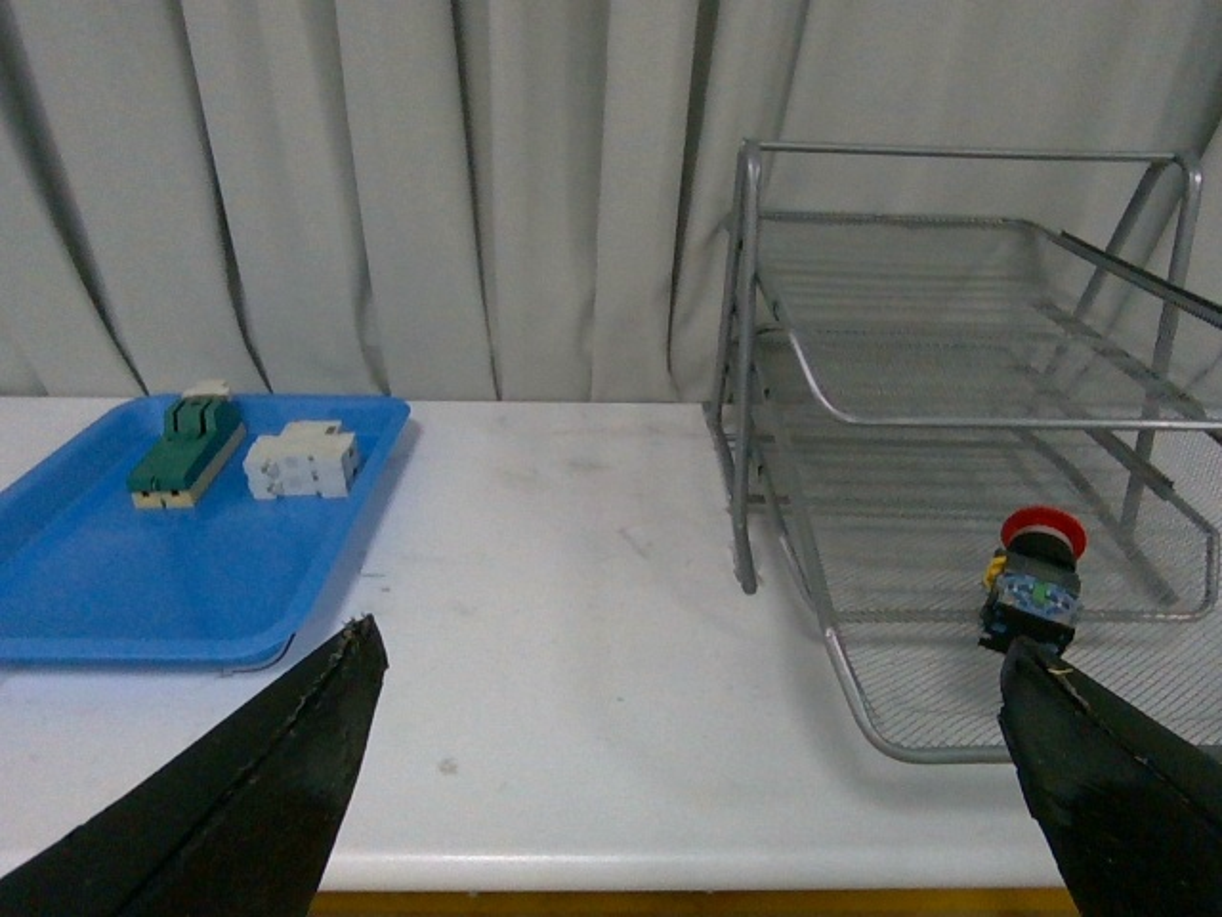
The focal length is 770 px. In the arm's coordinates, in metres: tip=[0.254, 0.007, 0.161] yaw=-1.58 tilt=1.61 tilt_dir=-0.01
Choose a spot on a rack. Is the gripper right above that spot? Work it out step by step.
Rack: pixel (867, 425)
Where the gripper would land: below the image
Gap right in the image ≈ 0.123 m
Gap up in the image ≈ 0.270 m
Image right, in the arm's axes = (cos(yaw), sin(yaw)) = (cos(-1.58), sin(-1.58)) = (-0.009, -1.000)
Image up, in the arm's axes = (-sin(yaw), cos(yaw)) = (1.000, -0.009)
Move = gap right × image right + gap up × image up = 0.123 × (-0.009, -1.000) + 0.270 × (1.000, -0.009) = (0.269, -0.125) m
Target = tip + move = (0.254, 0.007) + (0.269, -0.125) = (0.523, -0.118) m
Length of the move = √(0.269² + (-0.125)²) = 0.297 m
Lined up (within 0.02 m)? 0.297 ≥ 0.02, so no
